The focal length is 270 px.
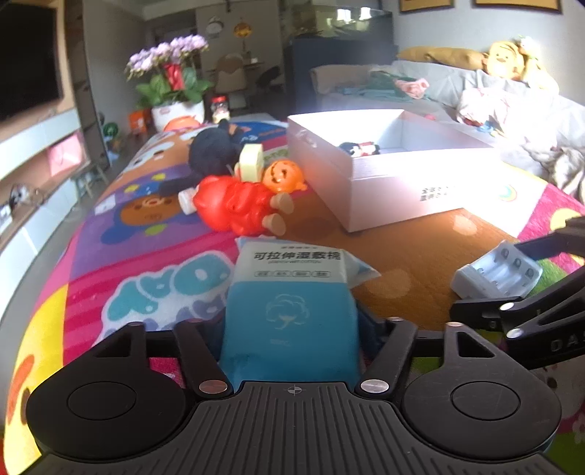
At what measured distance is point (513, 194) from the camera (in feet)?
0.897

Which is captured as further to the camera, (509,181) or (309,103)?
(309,103)

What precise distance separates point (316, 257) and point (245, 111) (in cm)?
423.6

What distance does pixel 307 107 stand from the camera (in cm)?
206.8

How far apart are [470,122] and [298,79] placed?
1458 mm

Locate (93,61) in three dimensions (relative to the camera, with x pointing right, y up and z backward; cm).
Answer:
(-233.4, 210.8, -201.4)

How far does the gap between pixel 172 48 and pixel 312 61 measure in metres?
1.329

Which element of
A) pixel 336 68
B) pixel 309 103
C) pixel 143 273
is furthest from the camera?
pixel 309 103

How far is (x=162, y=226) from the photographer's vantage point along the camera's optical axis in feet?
0.862

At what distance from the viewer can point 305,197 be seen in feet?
0.953

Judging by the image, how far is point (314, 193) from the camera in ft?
0.968

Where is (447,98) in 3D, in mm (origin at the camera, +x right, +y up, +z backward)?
(965, 899, -1349)

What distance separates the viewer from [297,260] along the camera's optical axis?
0.133 m

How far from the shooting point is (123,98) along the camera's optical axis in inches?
117.03

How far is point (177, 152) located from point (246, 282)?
386 mm

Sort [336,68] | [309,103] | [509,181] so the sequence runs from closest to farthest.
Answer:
[509,181], [336,68], [309,103]

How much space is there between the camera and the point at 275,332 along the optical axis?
4.12 inches

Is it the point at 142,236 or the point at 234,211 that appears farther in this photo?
the point at 142,236

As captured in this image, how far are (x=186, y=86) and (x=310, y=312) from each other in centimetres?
129.4

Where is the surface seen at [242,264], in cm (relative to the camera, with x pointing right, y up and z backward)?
(-2.5, -1.1, -13.5)

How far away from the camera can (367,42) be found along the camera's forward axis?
1813 mm

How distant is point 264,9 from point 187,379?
6192mm

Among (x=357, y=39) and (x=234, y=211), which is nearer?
(x=234, y=211)
